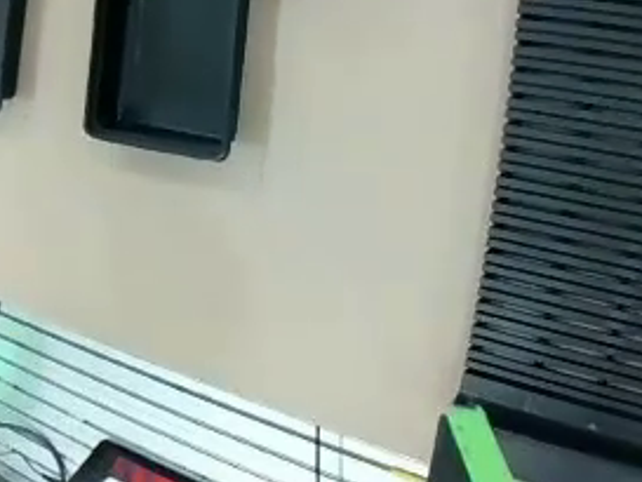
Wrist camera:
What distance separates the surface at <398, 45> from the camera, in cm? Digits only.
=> 54.7
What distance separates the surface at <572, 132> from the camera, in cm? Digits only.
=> 48.2
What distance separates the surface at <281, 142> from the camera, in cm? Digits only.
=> 60.1
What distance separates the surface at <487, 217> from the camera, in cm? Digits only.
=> 53.7
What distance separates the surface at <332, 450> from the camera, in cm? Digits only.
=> 77.3
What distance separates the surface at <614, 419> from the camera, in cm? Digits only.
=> 48.9
